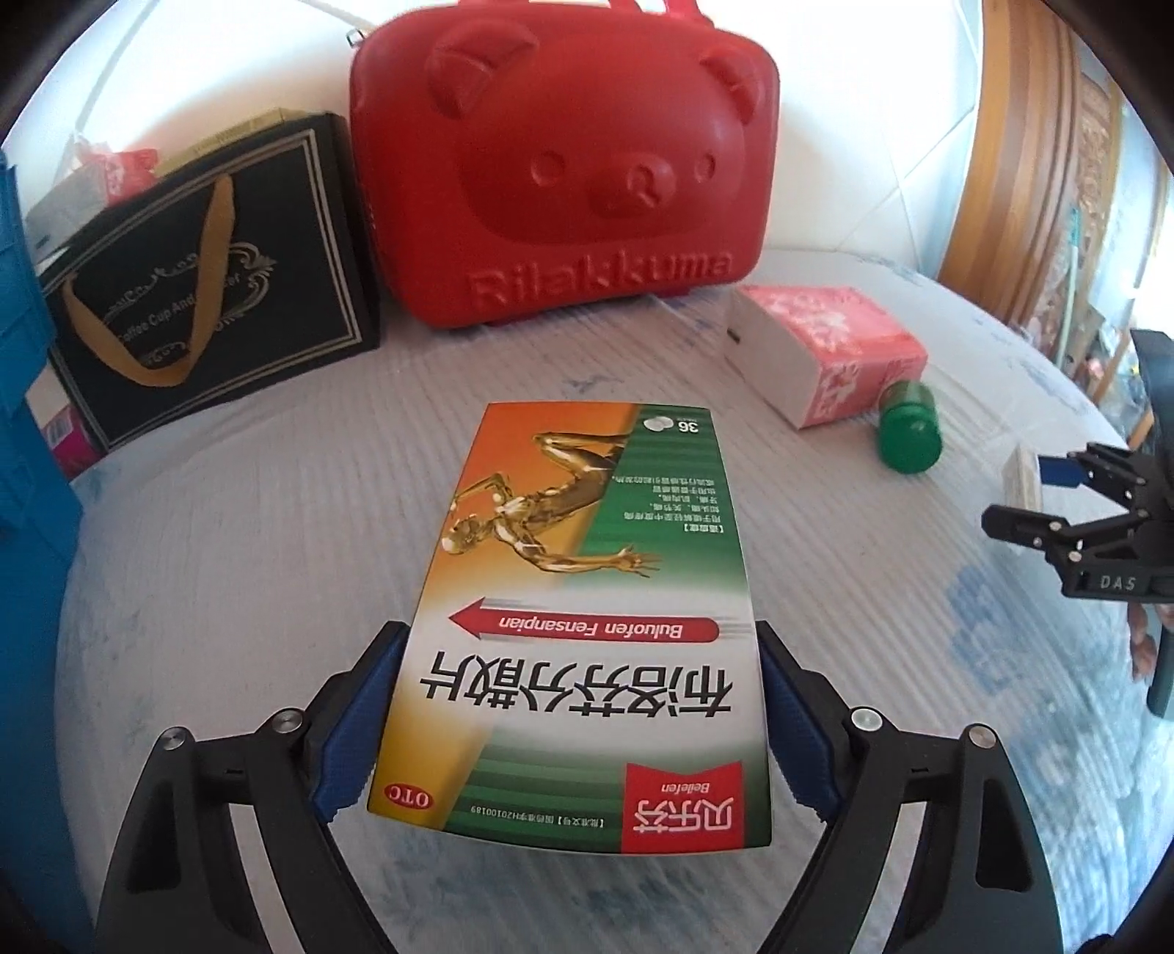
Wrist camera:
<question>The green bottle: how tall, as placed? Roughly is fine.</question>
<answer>It stands 4 cm high.</answer>
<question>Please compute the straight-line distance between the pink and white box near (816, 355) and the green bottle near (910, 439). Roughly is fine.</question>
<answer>They're about 7 cm apart.</answer>
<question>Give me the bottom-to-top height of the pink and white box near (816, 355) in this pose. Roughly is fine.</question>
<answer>It's 5 cm tall.</answer>
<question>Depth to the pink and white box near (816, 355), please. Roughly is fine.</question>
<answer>It's 20 cm away.</answer>
